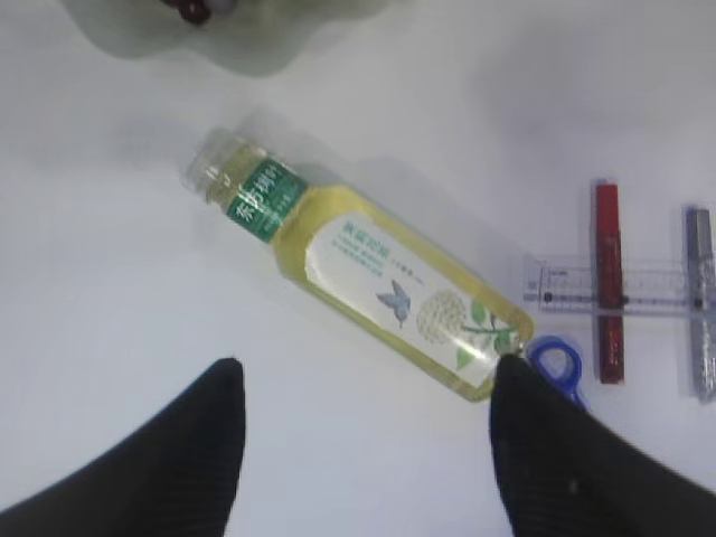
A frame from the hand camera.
Question: depth of point 360,300
Answer: Close to 0.285 m.

Question: Let me check the distance from point 49,379 to point 445,366.
Answer: About 0.232 m apart.

Question: Checking: how far is point 445,366 from my camera right now?
Answer: The camera is 0.292 m from point 445,366.

Question: Along the viewing direction, how far away is point 415,83?
Answer: 0.344 m.

Question: Point 110,133 is how far from the camera?
Answer: It's about 0.326 m away.

Question: How far off is point 502,46 from whoever took this picture?
Answer: Its depth is about 0.349 m.

Question: camera to point 583,291 distance pls
Answer: 0.356 m from the camera.

Question: What's the camera depth reading for point 49,379?
Answer: About 0.328 m from the camera.

